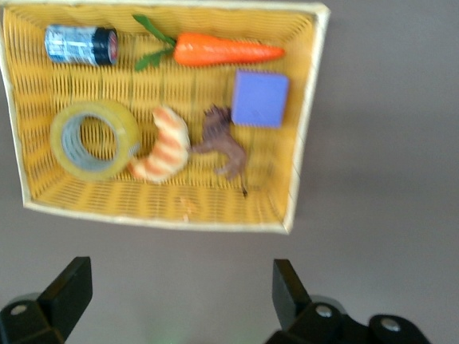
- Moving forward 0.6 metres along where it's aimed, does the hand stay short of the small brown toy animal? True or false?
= false
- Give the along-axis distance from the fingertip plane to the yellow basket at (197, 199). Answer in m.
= 0.299
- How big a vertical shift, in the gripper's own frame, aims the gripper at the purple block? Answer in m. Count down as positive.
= -0.108
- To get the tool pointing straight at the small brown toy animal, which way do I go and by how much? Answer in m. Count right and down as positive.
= +0.029, -0.052
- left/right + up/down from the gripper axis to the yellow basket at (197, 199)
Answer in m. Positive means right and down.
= +0.001, +0.045
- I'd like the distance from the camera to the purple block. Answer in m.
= 0.378
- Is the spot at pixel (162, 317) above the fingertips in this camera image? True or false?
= false
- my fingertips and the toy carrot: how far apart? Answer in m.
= 0.294
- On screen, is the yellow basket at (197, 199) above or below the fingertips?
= above
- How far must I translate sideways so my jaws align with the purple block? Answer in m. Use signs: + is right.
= +0.081
